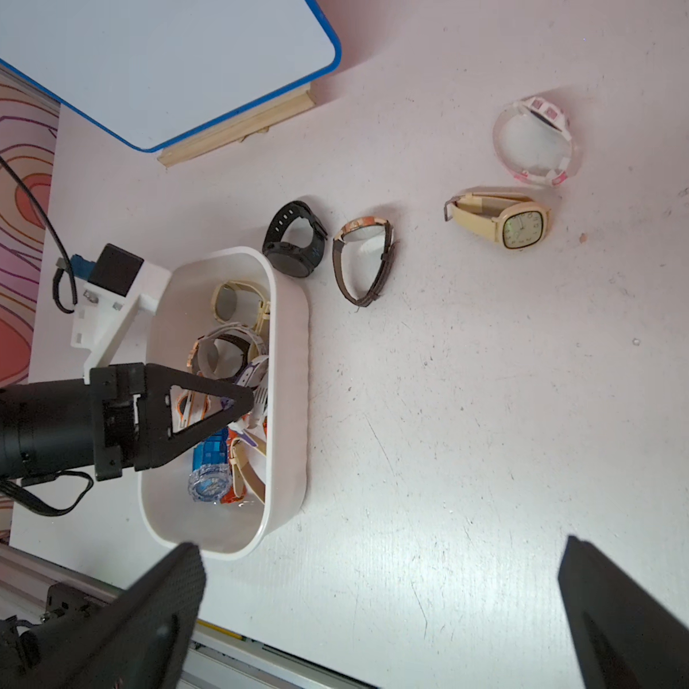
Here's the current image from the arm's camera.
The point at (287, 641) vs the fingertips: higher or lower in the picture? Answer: Lower
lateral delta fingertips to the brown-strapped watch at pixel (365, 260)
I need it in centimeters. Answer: Left by 2.6 cm
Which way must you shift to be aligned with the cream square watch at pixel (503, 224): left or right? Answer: Right
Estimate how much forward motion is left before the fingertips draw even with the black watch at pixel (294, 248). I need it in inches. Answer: 11.5 in
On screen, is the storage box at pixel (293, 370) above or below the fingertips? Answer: Above
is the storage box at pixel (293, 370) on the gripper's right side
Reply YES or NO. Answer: NO
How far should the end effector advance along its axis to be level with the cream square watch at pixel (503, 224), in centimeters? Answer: 23.1 cm
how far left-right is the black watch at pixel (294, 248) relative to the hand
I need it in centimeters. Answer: Left by 9.1 cm
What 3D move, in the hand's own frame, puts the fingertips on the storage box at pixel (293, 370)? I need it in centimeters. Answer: Left by 9.0 cm, down by 8.8 cm and forward by 23.8 cm
